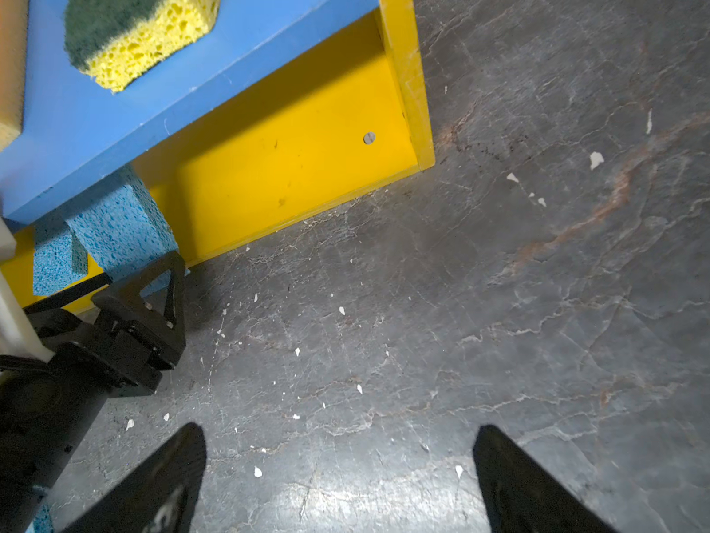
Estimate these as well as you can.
camera range to the surface at column 269, row 453	242 millimetres
the surface at column 181, row 194 distance to camera	304 millimetres
direct distance the surface at column 71, row 265–the surface at column 39, row 265	66 millimetres
camera proximity the surface at column 147, row 220 vs the surface at column 602, row 185	The surface at column 602, row 185
z offset the surface at column 71, row 265 from the surface at column 396, row 122	88 millimetres
Euclidean distance the surface at column 602, row 185 to the surface at column 396, row 122	142 millimetres
